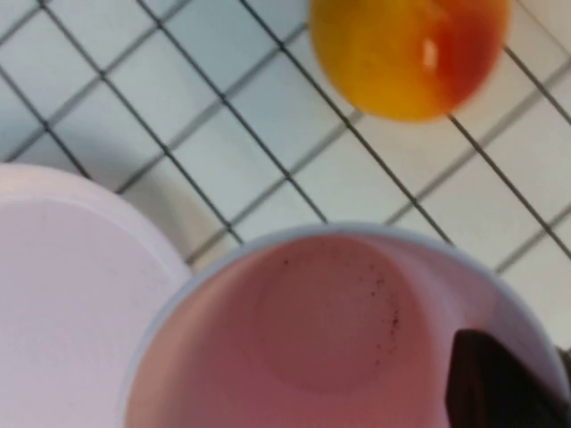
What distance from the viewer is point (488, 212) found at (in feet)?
0.977

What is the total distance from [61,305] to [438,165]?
225 millimetres

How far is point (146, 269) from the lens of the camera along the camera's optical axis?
29.6cm

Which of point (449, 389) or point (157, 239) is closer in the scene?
point (449, 389)

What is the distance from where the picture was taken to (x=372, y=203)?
11.92 inches

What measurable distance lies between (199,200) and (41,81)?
0.384ft

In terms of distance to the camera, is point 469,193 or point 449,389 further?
point 469,193

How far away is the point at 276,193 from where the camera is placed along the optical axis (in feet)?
1.007

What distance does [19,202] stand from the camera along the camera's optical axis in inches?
11.81

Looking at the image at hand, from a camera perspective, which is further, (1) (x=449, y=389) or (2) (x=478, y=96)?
(2) (x=478, y=96)

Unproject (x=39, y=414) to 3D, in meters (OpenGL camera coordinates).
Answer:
(-0.134, -0.109, -0.305)

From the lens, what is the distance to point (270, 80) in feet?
1.012

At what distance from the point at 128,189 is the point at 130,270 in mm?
49

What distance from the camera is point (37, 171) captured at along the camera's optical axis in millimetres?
296

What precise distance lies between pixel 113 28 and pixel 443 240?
8.84 inches

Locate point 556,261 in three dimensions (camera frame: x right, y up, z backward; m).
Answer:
(0.150, -0.023, -0.294)

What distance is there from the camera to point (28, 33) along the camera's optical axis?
320mm

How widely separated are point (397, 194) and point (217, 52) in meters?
0.131

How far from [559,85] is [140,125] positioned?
0.234 m

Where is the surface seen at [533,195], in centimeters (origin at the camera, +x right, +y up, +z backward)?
(13.9, 1.3, -29.6)

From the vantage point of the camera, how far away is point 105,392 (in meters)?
0.303
